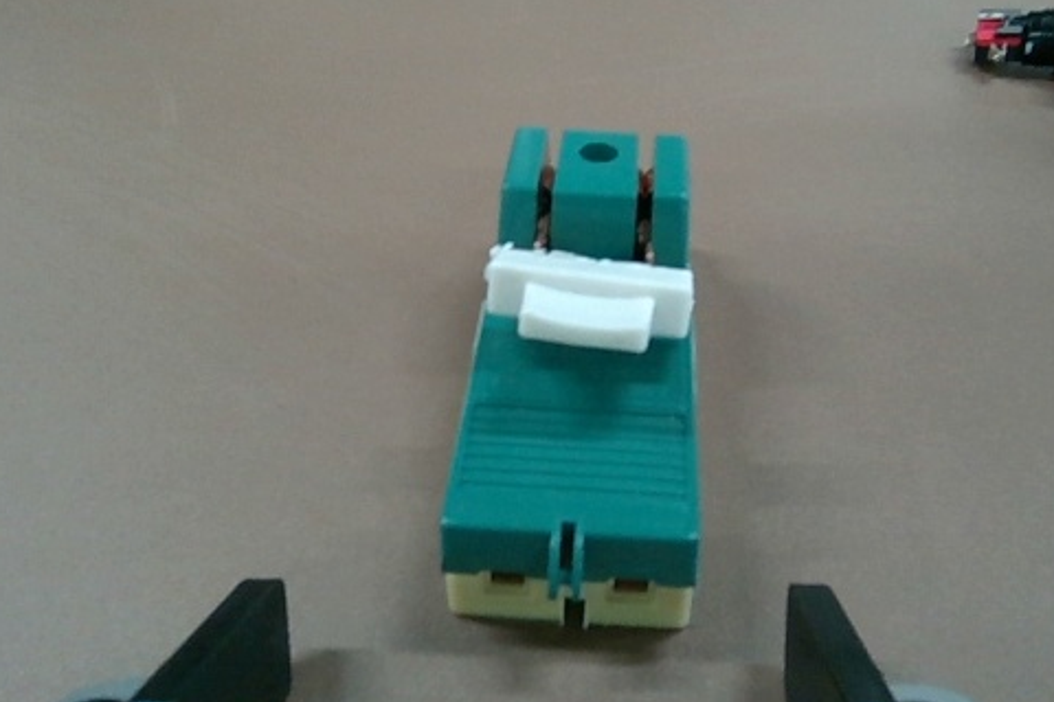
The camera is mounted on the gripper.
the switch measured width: 4 centimeters
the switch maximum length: 11 centimeters
